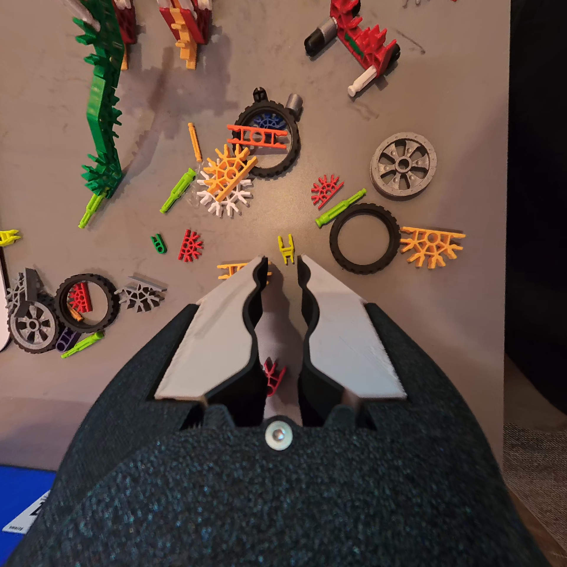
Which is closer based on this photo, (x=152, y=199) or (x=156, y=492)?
(x=156, y=492)

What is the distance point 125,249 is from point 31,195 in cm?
8.6

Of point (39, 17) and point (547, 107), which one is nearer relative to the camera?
point (547, 107)

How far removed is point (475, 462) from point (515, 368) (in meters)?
0.276

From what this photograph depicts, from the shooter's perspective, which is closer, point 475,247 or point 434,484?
point 434,484

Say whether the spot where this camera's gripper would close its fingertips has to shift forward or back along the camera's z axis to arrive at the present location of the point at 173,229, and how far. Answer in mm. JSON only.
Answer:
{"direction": "forward", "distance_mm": 21}

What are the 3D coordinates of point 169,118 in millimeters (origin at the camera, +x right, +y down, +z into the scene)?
(-80, -116, 167)

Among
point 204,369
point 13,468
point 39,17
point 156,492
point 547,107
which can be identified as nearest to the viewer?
point 156,492

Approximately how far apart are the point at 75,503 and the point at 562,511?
5.067ft

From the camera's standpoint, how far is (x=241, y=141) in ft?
0.496

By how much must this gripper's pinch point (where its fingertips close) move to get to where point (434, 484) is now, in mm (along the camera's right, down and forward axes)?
(28, 53, -107)

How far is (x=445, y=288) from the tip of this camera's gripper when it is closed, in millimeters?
108

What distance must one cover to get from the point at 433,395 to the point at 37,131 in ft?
0.948

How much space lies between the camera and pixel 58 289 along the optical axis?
17.4cm

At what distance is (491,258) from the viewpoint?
15.2 centimetres

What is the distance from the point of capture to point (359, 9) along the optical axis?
0.476ft

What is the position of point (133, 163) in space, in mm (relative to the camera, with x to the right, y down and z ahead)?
(-108, -87, 172)

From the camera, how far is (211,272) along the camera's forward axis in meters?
0.172

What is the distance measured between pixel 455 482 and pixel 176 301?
0.175 metres

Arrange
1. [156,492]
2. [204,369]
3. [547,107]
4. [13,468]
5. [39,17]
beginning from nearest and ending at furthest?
1. [156,492]
2. [204,369]
3. [547,107]
4. [39,17]
5. [13,468]

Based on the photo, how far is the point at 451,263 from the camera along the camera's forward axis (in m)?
0.155

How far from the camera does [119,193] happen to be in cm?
17.5

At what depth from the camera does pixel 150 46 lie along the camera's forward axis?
0.539 feet

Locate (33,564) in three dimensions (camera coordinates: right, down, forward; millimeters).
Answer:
(-40, 45, 38)

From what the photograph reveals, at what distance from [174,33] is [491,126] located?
20.8 centimetres

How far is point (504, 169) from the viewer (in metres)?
0.147

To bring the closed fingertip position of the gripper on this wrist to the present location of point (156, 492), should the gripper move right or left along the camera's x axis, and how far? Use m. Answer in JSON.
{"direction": "left", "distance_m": 0.023}
